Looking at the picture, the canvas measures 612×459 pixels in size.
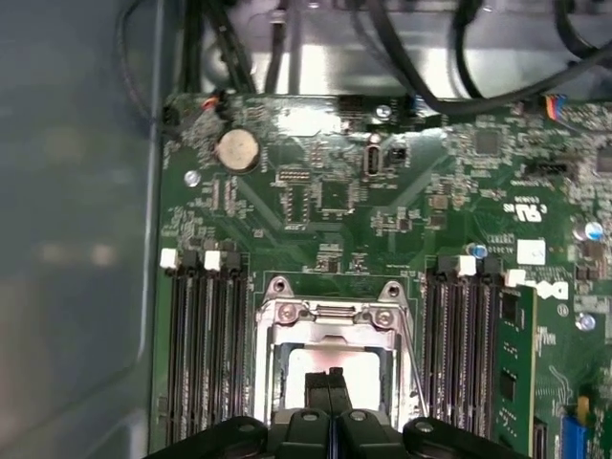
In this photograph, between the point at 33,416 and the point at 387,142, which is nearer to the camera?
the point at 33,416

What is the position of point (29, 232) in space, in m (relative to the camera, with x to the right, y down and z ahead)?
(-0.081, 0.000, 0.111)

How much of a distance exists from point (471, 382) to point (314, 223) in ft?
0.350

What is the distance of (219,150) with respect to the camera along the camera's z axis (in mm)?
186

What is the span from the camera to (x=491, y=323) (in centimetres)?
17.7

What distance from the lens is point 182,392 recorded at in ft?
0.612

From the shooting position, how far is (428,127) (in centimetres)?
18.7

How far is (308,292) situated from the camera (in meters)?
0.187

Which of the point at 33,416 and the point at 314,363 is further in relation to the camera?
the point at 314,363

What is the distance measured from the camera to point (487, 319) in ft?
0.584

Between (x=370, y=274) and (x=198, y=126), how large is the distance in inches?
4.50

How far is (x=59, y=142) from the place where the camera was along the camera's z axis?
12.3 centimetres

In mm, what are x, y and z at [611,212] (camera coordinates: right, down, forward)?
(149, -10, 182)

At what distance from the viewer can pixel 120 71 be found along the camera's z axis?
156 mm

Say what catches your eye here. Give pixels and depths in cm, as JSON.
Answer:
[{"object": "green motherboard", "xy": [363, 210], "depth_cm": 18.8}, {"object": "cpu cover", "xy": [331, 316], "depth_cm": 18.1}]

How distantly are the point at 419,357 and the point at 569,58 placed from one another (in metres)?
0.174

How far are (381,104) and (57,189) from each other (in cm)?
14.4

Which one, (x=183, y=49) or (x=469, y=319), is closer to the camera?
(x=469, y=319)
